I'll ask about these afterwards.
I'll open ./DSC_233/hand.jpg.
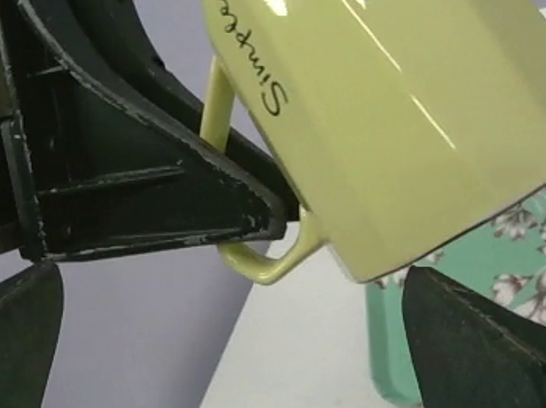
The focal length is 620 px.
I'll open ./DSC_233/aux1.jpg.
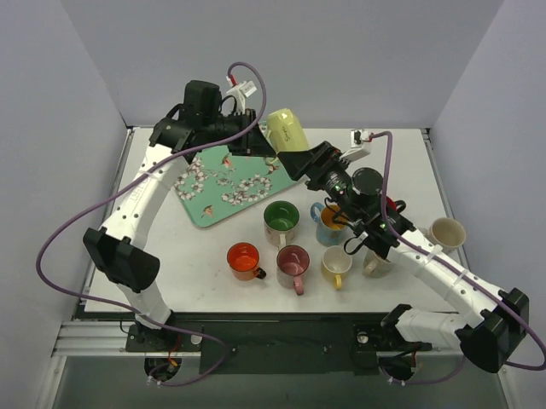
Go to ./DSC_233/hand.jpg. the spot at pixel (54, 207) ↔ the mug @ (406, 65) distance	127 mm
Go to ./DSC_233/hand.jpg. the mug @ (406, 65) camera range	135 mm
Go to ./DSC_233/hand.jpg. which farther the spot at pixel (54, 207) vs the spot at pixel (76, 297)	the spot at pixel (76, 297)
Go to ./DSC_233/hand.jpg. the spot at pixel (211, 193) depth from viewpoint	197 mm
